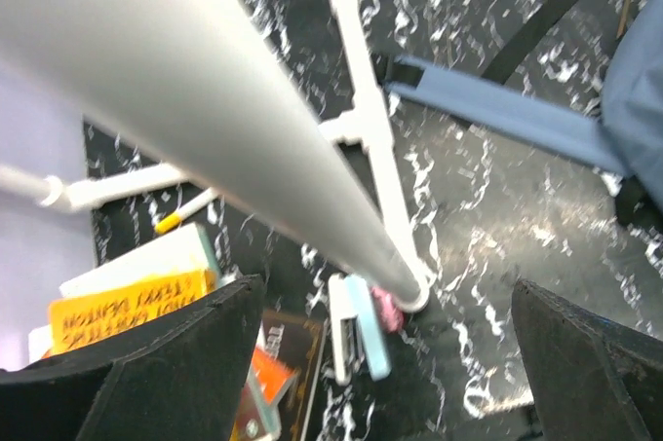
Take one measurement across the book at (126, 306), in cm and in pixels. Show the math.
Physical size: about 13.2 cm
Edge pixels: (52, 328), (215, 281)
Apparent size = sqrt((215 - 52)^2 + (328 - 281)^2) = 170 px
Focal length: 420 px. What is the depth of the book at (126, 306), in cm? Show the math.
Distance from the camera = focal length * physical size / apparent size = 420 * 13.2 / 170 = 32.6 cm
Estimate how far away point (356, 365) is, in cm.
40.8
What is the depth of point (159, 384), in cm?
8.4
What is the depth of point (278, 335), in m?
0.43
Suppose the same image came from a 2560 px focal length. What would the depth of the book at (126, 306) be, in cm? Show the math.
Distance from the camera = focal length * physical size / apparent size = 2560 * 13.2 / 170 = 198.8 cm
